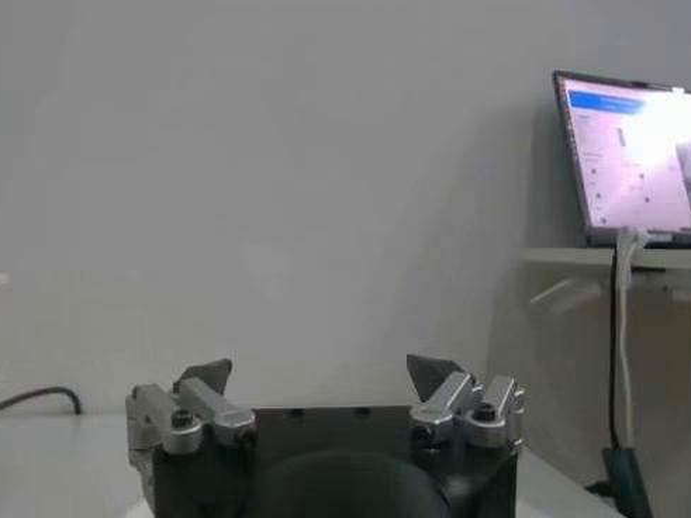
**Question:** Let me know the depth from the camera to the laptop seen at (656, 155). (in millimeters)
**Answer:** 687

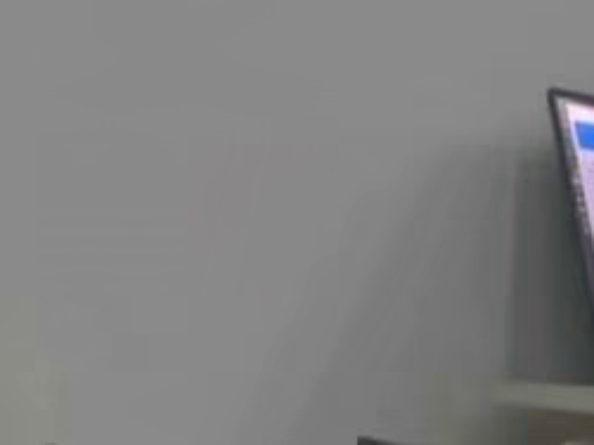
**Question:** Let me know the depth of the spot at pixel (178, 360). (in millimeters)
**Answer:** 578

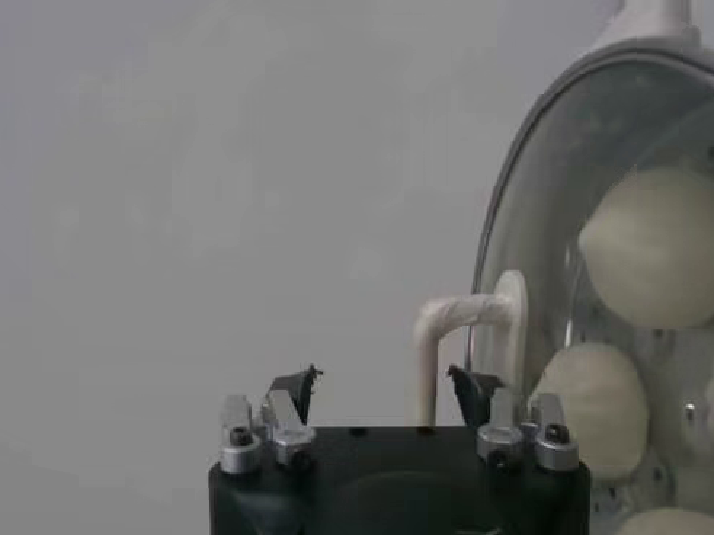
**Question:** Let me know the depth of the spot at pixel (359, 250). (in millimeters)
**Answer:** 524

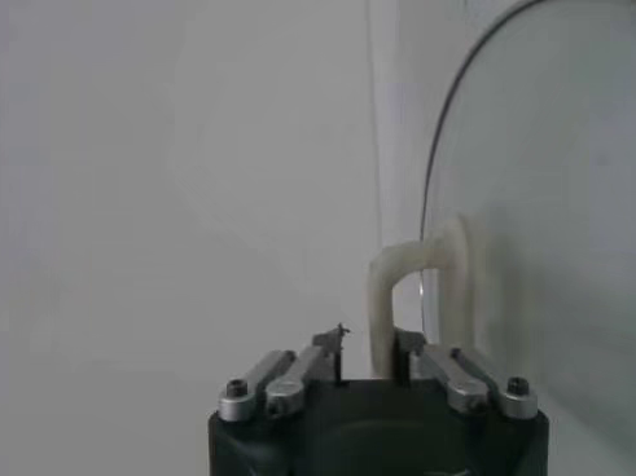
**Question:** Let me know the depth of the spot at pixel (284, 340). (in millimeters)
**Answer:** 535

